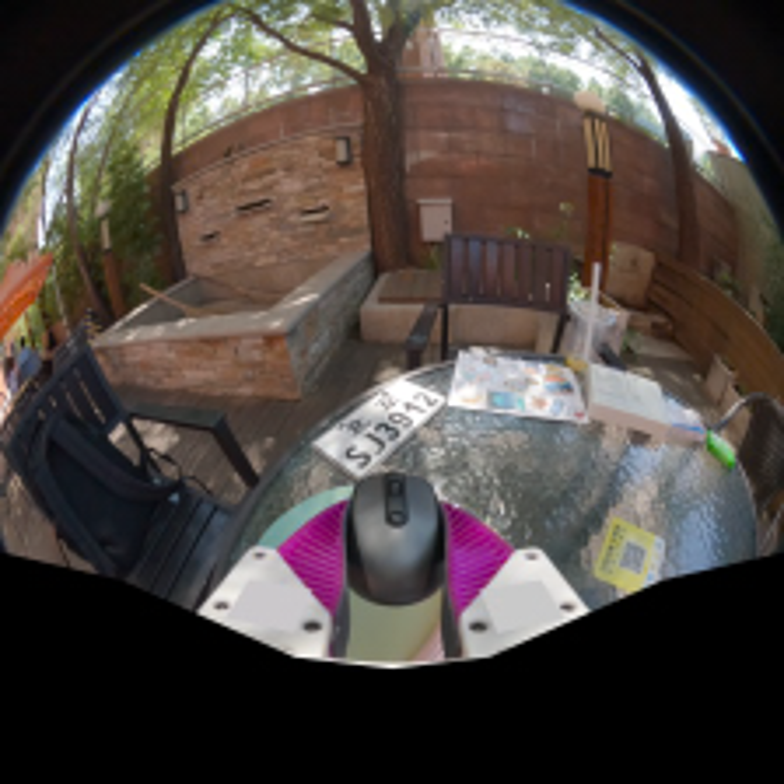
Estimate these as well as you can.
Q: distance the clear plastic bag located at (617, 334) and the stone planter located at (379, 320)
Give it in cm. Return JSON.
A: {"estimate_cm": 159.3}
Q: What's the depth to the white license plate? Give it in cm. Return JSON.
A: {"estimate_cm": 41.5}
